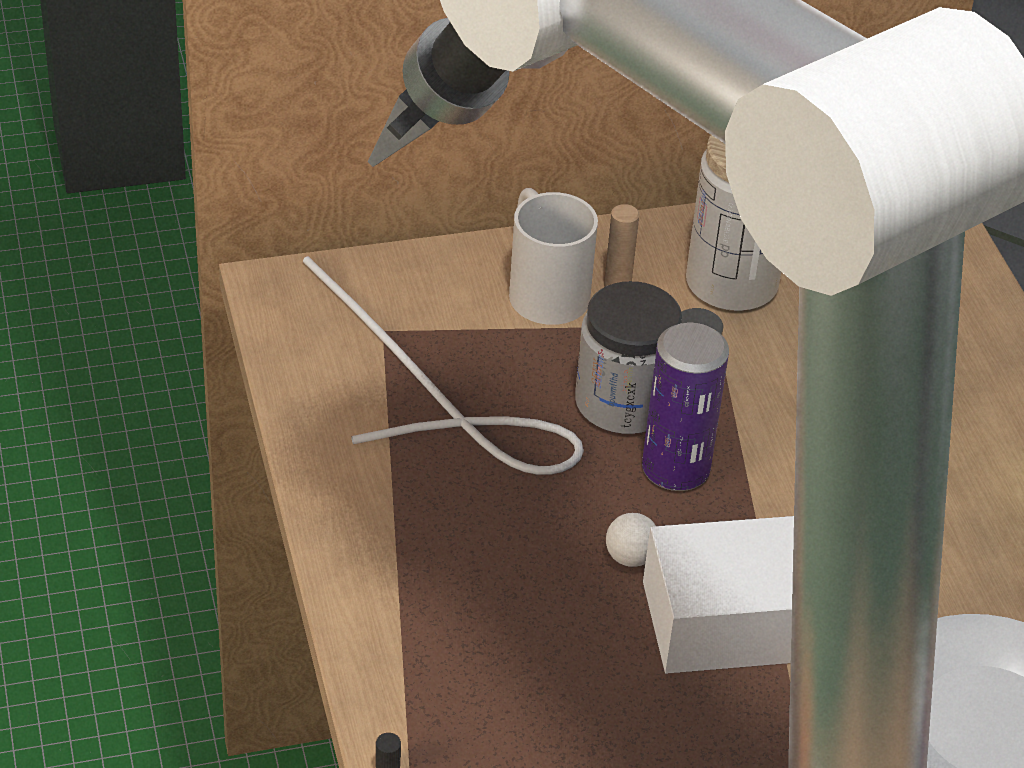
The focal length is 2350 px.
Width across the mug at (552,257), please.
0.07 m
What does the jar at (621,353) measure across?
0.06 m
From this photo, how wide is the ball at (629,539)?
0.03 m
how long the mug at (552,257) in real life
0.11 m
